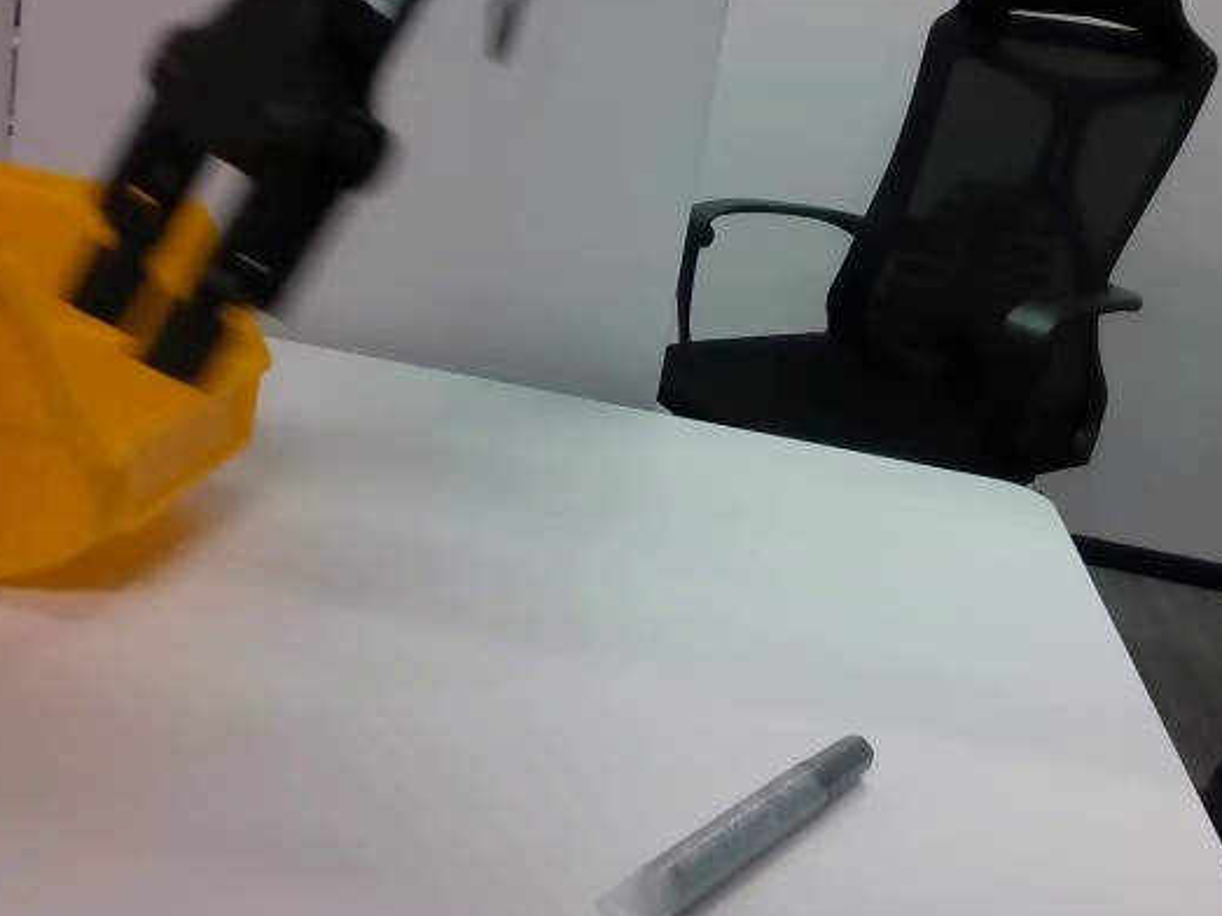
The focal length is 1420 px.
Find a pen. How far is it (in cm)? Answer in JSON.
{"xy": [741, 830], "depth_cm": 39.2}
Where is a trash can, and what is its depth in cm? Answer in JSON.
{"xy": [24, 410], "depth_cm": 46.1}
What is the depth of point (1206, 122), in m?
2.654
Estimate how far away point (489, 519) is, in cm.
61.8
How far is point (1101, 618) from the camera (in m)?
0.628
